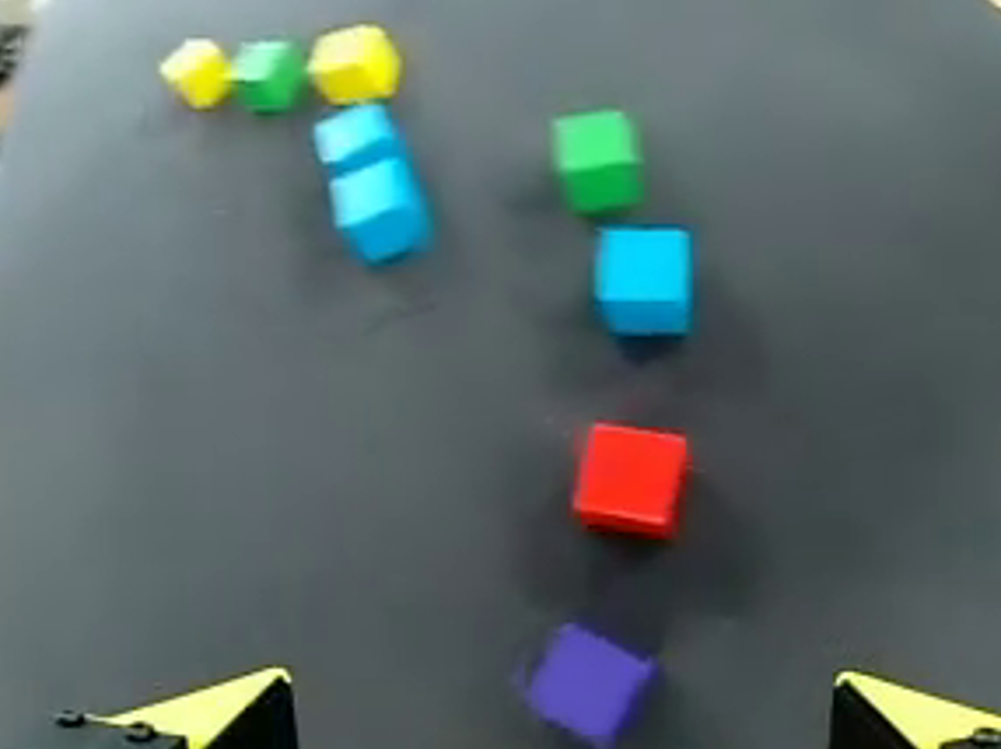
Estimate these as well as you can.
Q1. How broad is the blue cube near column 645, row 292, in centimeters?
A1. Looks like 3.4 cm.

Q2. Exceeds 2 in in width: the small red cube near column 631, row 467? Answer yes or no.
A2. No.

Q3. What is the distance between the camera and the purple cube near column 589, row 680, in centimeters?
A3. About 21.7 cm.

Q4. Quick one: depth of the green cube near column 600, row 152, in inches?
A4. 11.3 in from the camera.

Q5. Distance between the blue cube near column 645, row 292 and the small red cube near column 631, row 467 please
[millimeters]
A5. Best guess: 65 mm.

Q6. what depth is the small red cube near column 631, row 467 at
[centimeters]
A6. The small red cube near column 631, row 467 sits about 23.9 cm away.

